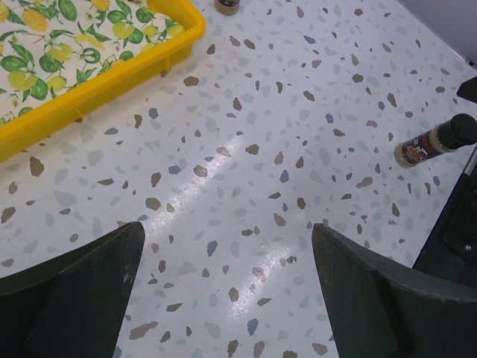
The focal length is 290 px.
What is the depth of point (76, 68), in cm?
34.2
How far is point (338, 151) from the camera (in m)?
0.42
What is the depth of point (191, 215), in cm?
35.6
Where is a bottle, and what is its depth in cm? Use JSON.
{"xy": [456, 133], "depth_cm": 34.7}
